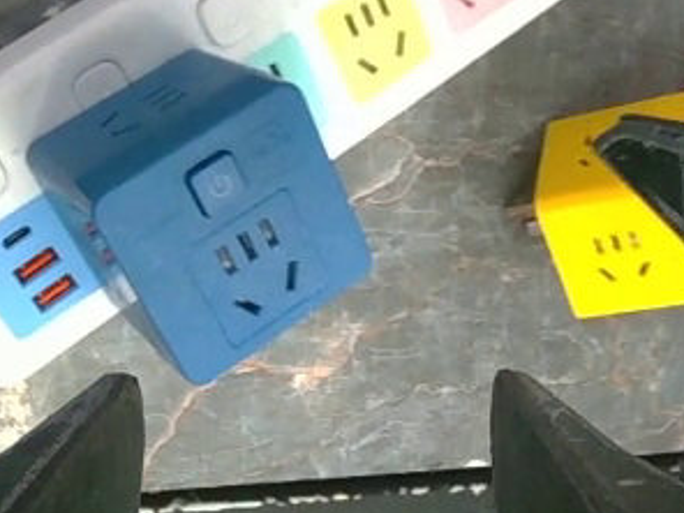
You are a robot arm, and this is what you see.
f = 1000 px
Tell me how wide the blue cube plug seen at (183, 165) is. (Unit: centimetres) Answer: 6.0
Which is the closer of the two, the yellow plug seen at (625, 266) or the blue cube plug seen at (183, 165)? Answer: blue cube plug
